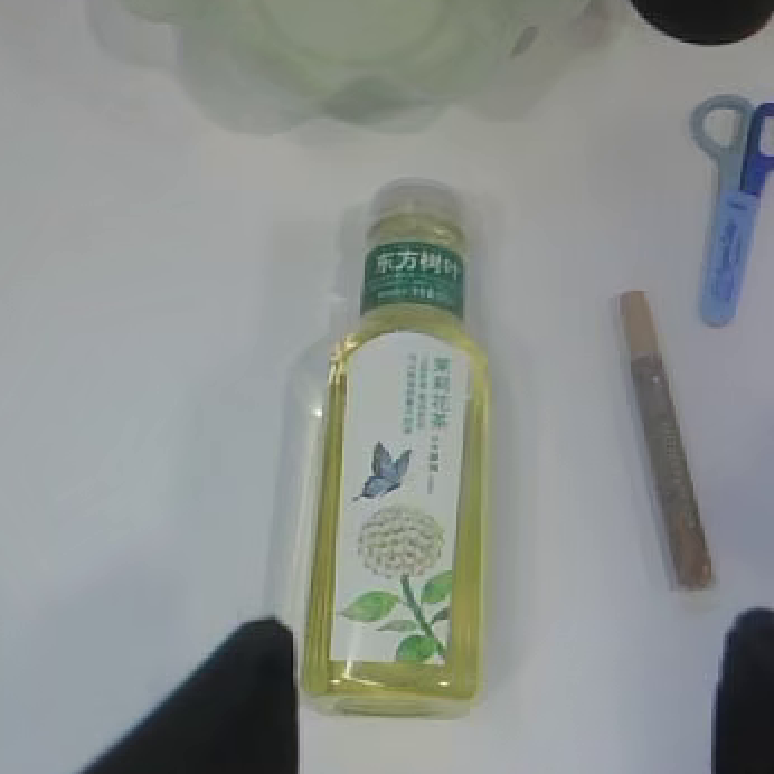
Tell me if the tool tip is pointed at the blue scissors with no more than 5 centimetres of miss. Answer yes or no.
no

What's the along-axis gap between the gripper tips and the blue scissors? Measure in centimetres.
41 centimetres

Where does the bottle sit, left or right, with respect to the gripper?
left

